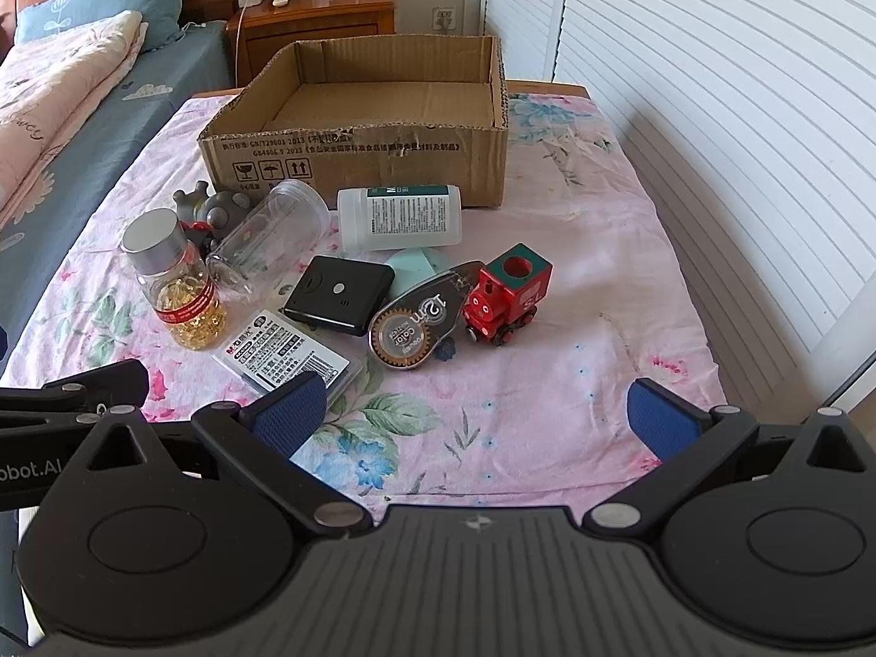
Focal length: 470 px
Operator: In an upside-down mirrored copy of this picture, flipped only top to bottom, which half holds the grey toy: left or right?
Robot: left
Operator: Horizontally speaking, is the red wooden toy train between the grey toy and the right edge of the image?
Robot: yes
